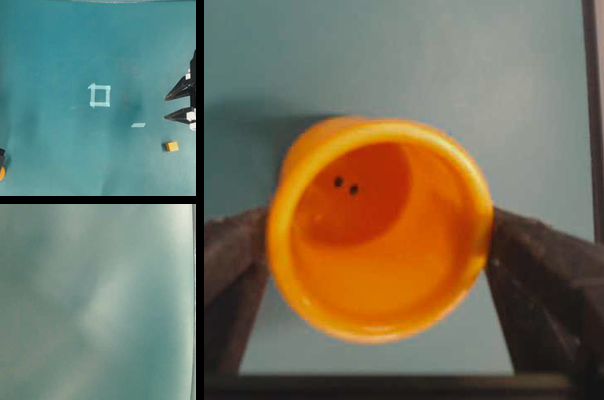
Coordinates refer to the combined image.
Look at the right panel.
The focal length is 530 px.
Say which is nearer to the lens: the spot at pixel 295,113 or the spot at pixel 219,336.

the spot at pixel 219,336

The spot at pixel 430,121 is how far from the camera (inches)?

8.1 in

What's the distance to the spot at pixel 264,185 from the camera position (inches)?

7.6 in

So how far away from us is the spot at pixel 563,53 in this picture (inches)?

8.6 in

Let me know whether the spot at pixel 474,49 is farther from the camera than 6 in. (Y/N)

Y

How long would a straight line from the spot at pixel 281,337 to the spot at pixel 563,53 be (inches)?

6.3 in

